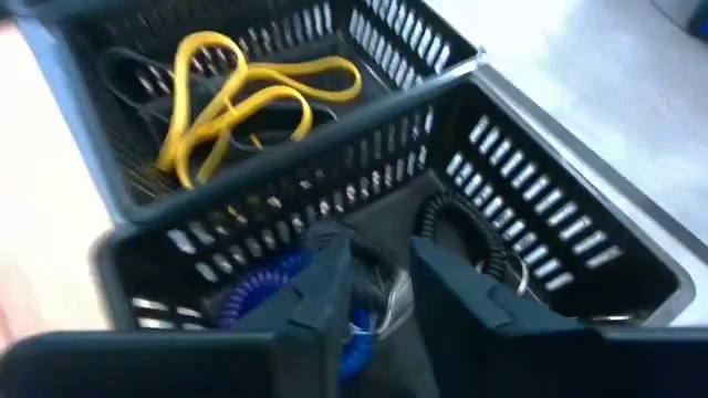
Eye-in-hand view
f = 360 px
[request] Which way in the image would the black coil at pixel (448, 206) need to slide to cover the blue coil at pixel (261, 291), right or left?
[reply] Left
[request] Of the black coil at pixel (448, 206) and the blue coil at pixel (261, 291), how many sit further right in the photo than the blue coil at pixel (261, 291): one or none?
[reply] One
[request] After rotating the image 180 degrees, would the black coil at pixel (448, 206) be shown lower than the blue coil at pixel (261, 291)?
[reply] Yes
